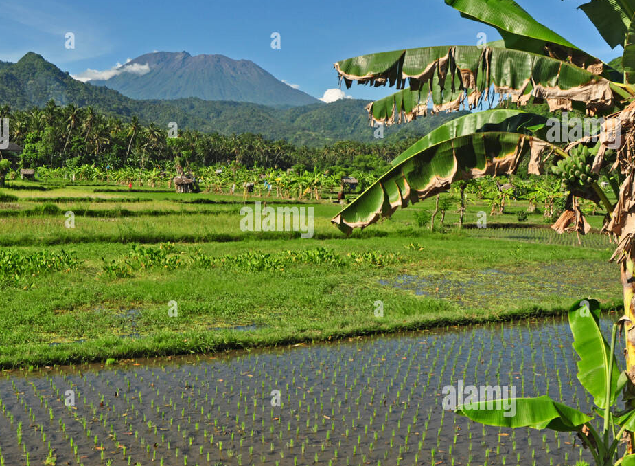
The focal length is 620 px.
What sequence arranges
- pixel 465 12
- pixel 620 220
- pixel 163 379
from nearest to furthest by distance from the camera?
pixel 620 220, pixel 465 12, pixel 163 379

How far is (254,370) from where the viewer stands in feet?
31.4

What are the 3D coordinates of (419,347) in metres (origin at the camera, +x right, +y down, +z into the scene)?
(1.81, 2.06, 11.17)

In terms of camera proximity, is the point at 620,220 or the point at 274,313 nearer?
the point at 620,220

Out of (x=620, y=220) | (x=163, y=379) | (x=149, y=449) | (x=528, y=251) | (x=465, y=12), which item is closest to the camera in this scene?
(x=620, y=220)

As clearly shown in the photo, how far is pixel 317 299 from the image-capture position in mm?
14255

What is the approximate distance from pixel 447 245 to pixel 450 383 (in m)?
15.9

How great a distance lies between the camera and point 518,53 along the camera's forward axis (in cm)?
475

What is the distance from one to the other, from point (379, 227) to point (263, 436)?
22458 millimetres

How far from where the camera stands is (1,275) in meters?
14.8

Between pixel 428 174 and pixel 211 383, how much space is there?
17.3ft

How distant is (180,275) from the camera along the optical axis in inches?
660

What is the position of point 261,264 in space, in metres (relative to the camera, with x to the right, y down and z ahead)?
(-1.65, 0.93, 18.14)

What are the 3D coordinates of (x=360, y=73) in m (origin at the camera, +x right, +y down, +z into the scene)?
(0.37, -1.37, 5.40)

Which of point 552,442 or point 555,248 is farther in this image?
point 555,248

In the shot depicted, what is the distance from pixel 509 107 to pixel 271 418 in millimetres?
4521

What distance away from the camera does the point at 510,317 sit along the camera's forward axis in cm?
1362

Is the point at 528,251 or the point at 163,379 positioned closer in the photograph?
the point at 163,379

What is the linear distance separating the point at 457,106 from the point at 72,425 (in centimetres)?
549

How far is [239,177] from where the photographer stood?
67.7 meters

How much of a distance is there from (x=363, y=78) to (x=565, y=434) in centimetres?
483

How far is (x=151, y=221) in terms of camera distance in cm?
2756

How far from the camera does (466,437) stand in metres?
7.00
